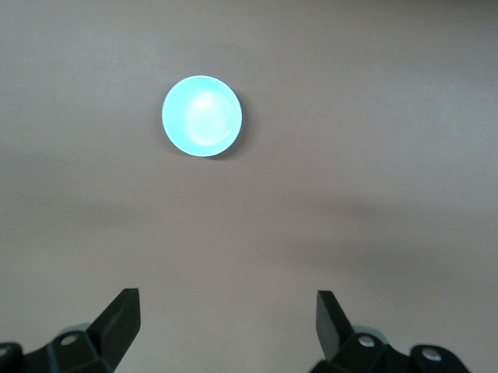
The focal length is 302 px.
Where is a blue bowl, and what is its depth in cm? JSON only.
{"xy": [202, 116], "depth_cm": 49.0}
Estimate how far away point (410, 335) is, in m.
0.556
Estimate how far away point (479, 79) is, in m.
0.471
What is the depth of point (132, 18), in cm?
46.8
